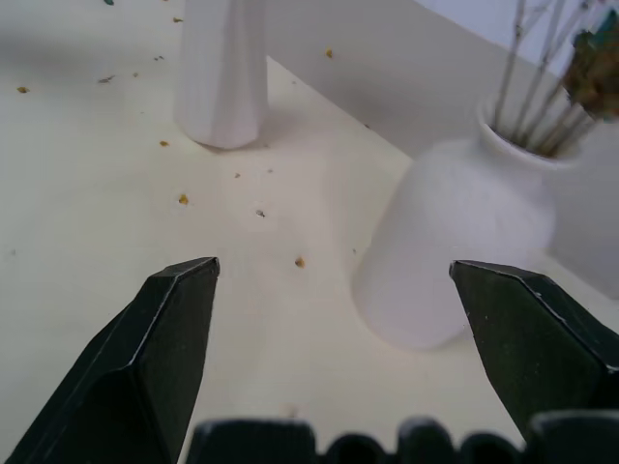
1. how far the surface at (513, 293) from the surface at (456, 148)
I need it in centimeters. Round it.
12
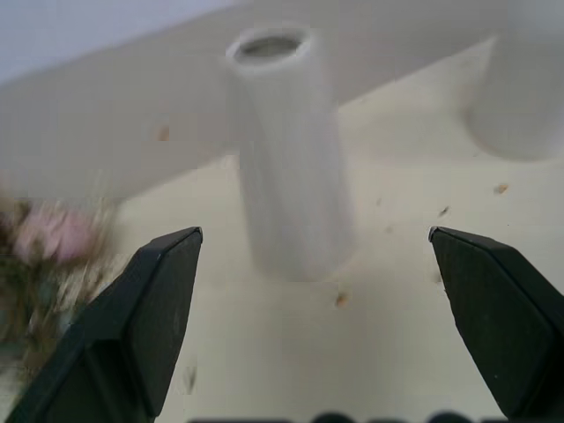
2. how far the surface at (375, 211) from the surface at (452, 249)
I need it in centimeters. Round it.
19
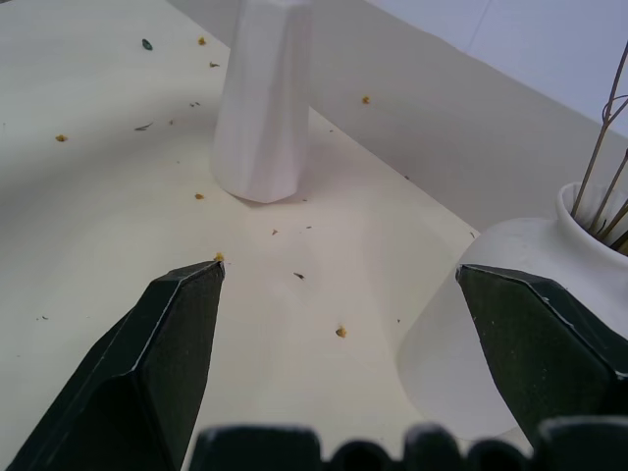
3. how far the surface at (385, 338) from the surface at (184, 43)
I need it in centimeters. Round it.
44
